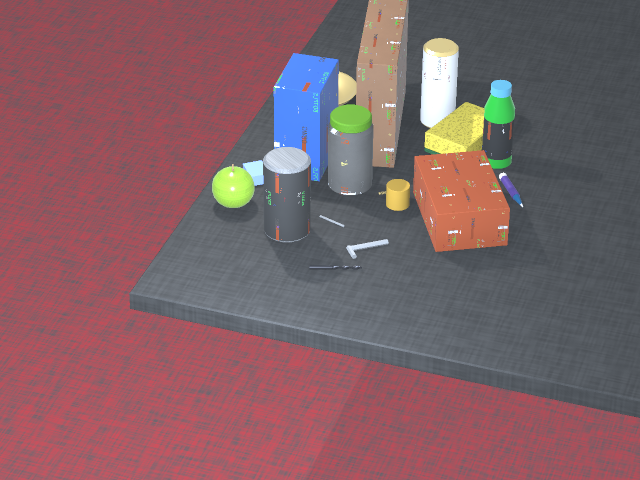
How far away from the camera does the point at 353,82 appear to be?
3.18 meters

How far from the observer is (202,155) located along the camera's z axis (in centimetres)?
431.9

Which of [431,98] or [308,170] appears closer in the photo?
[308,170]

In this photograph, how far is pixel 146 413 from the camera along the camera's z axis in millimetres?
3614

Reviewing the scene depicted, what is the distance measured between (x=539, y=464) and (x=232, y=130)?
123.0 centimetres

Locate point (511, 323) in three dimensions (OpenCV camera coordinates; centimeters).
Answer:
(25.4, 11.1, 270.3)

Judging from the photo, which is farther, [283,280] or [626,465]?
[626,465]

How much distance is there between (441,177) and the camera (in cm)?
287.9

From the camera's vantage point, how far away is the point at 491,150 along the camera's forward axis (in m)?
3.00

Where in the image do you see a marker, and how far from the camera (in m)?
(510, 188), 2.953 m

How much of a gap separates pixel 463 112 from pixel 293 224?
1.295 feet

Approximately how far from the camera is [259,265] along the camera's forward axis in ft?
9.22

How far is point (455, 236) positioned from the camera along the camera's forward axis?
2.83 metres

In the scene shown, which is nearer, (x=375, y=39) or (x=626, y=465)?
(x=375, y=39)

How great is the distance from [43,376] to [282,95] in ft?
3.31

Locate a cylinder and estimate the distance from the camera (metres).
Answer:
(398,194), 2.906 metres

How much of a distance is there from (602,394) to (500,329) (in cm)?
17.8

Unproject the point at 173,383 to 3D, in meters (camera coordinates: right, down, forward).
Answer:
(-0.265, 0.260, 3.684)

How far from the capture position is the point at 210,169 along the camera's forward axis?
4.27 m
